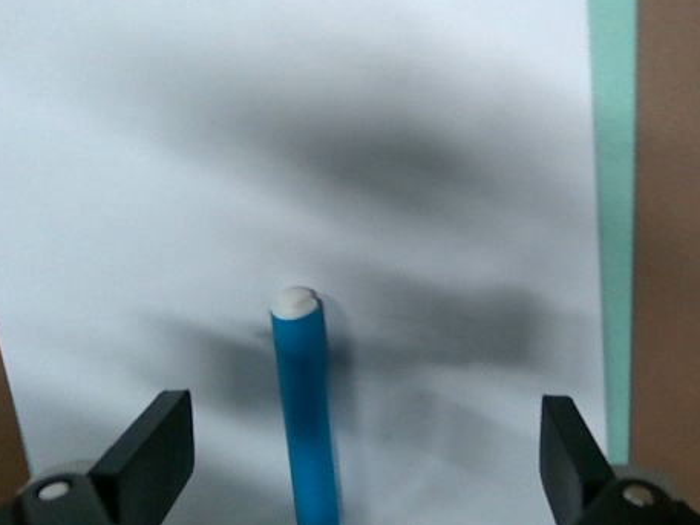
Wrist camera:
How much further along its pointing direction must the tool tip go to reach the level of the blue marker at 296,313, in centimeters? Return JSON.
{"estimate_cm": 3.2}
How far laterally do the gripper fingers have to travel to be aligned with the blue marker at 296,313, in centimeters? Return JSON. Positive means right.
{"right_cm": -2.6}
